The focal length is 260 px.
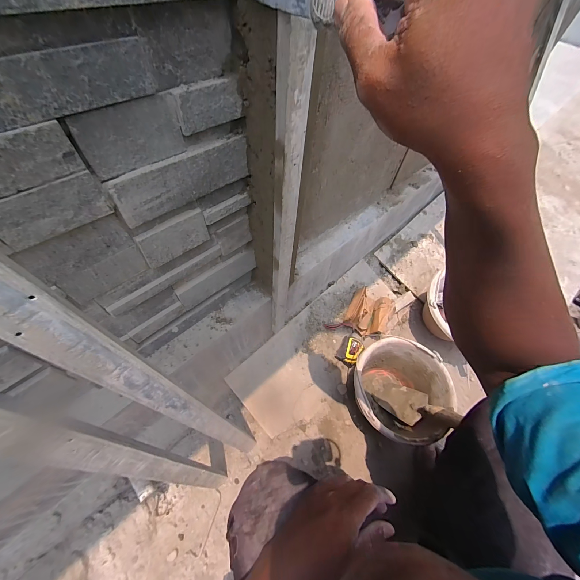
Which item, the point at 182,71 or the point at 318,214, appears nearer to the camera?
the point at 182,71

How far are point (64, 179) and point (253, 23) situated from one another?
0.231 metres

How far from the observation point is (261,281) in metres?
0.600

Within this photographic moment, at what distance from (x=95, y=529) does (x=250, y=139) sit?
0.825 meters

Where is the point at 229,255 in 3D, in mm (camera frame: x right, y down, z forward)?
(-117, -67, 503)

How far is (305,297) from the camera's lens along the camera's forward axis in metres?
0.779

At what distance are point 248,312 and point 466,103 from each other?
51.3 cm

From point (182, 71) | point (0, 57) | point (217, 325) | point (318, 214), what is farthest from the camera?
point (318, 214)

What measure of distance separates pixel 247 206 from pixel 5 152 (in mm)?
293

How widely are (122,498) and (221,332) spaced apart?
17.48 inches

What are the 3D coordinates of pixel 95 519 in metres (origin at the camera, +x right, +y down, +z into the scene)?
(-0.417, 0.493, 0.559)

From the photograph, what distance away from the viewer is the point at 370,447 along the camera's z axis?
685 millimetres

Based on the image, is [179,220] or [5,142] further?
[179,220]

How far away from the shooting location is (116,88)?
9.09 inches

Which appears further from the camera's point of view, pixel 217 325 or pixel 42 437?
pixel 217 325

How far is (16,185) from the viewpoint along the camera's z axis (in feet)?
0.729

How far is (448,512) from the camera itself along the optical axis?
20.69 inches

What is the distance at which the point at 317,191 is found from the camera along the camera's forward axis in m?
0.554

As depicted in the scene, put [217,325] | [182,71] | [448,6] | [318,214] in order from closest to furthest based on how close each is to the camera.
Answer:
[448,6] → [182,71] → [217,325] → [318,214]

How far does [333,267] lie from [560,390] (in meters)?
0.603

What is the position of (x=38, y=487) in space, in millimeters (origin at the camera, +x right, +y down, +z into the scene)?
(-429, 337, 445)

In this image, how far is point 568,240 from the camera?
0.997m

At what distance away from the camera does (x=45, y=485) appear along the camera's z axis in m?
0.457
